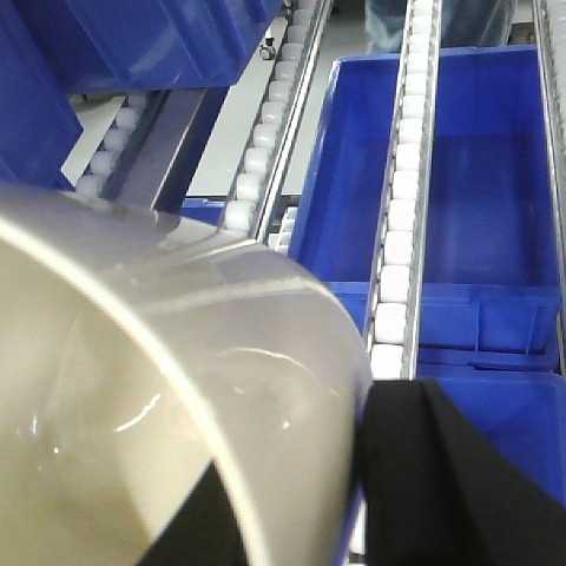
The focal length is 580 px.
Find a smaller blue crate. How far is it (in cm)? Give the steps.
Position in the image: (101, 46)
Edges: (40, 46), (256, 46)
Span in pixels = 256 - 40 = 216 px
Real span: about 21.0 cm
Depth = focal length * real span / span in pixels = 580 * 21.0 / 216 = 56.4 cm
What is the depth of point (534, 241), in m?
0.891
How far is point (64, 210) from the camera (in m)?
0.088
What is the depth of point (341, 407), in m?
0.098
